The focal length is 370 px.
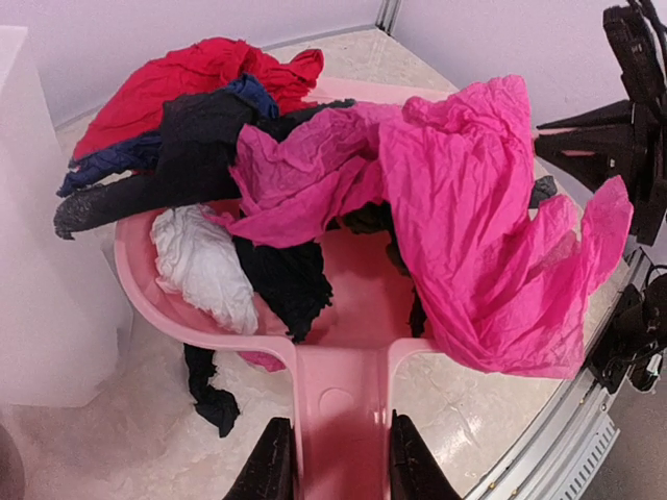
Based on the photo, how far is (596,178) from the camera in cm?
20.2

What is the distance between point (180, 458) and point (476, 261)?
0.326 meters

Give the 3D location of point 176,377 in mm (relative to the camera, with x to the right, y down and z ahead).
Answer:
(-152, 123, 320)

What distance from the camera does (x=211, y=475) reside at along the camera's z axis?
0.920ft

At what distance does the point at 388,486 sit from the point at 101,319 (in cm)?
25.6

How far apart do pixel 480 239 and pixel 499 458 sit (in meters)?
0.358

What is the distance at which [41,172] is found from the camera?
14.0 cm

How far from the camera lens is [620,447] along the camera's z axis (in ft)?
1.106

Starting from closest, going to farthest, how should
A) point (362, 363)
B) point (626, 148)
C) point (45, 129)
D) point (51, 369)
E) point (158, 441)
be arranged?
point (362, 363) < point (45, 129) < point (626, 148) < point (51, 369) < point (158, 441)

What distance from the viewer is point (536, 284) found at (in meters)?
0.084

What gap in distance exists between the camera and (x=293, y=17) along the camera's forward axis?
611mm

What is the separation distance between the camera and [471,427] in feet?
1.114

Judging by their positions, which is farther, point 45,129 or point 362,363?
point 45,129

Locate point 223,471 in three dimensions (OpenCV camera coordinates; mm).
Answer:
(-101, 202, 285)

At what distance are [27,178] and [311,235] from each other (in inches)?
5.57

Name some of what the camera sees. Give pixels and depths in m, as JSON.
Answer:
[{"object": "pink dustpan", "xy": [344, 314], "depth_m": 0.117}, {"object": "tall white bin", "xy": [42, 261], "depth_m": 0.148}]

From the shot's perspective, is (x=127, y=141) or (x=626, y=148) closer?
(x=127, y=141)

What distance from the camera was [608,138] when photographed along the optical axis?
0.177 m
